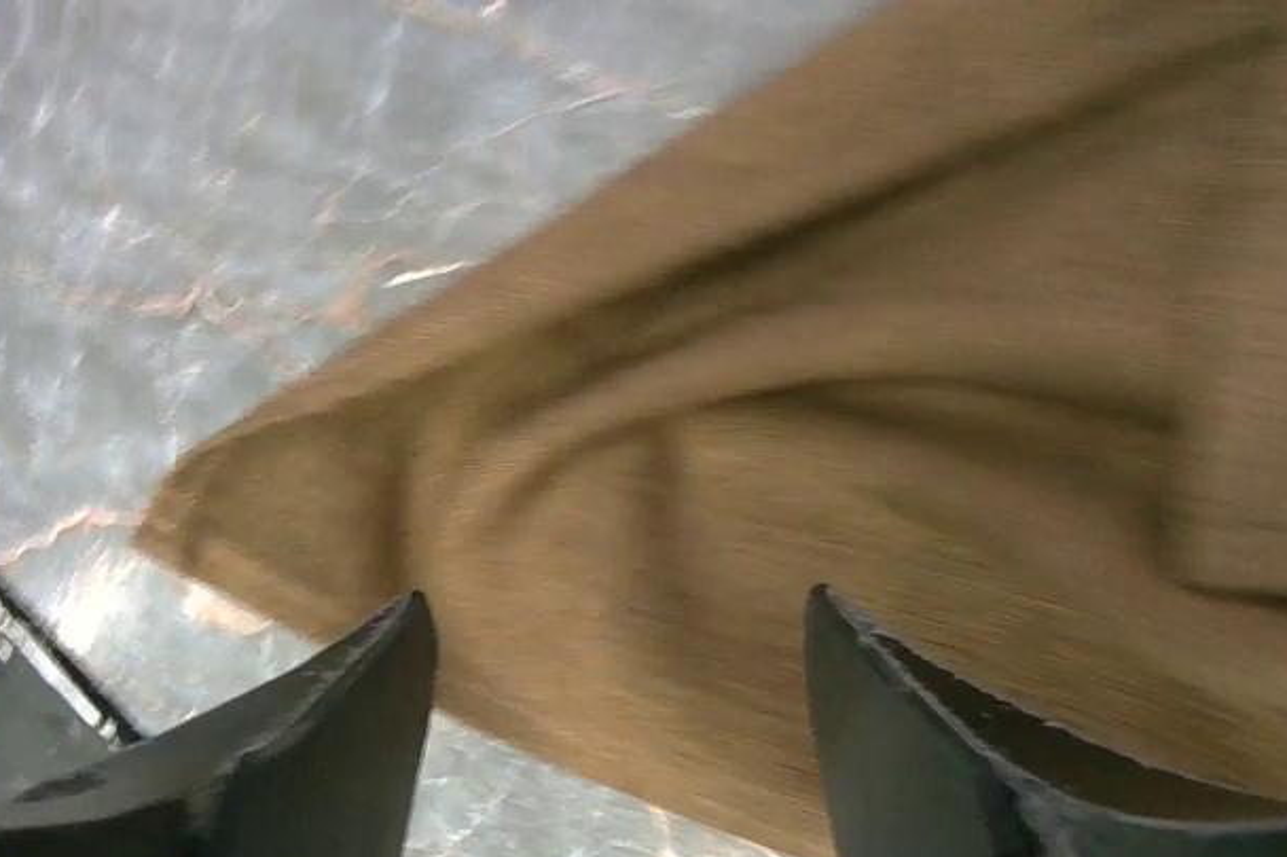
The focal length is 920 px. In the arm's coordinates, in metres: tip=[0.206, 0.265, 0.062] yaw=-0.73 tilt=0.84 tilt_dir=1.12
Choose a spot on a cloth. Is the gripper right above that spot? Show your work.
Cloth: pixel (1023, 343)
Spot straight below the gripper: (698, 563)
Error right in the image ≈ 0.065 m
Error up in the image ≈ 0.046 m
Image right, in the arm's axes = (cos(yaw), sin(yaw)) = (cos(-0.73), sin(-0.73)) = (0.745, -0.667)
Image up, in the arm's axes = (-sin(yaw), cos(yaw)) = (0.667, 0.745)
Move = error right * image right + error up * image up = 0.065 * (0.745, -0.667) + 0.046 * (0.667, 0.745) = (0.079, -0.009) m
Target = tip + move = (0.206, 0.265) + (0.079, -0.009) = (0.285, 0.256) m
Length of the move = sqrt(0.079^2 + (-0.009)^2) = 0.080 m
Lined up (within 0.02 m)? 0.080 >= 0.02, so no
